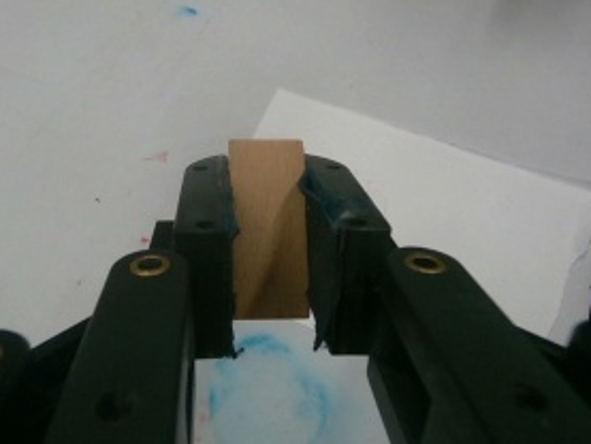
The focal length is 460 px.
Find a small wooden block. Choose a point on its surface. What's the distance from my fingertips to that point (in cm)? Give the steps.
Where the fingertips would meet: pixel (259, 206), depth: about 10.8 cm
Small wooden block: pixel (265, 161), depth: about 10.4 cm
Ahead = object depth - fingertip depth = 10.4 - 10.8 = -0.4 cm
Right of the fingertips: about 0.1 cm
Down from the fingertips: about -1.0 cm
Distance = sqrt(ahead^2 + right^2 + down^2) = sqrt((-0.4)^2 + 0.1^2 + (-1.0)^2) = 1.1 cm
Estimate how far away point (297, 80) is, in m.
0.238
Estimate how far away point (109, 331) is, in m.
0.063
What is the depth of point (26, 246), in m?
0.212
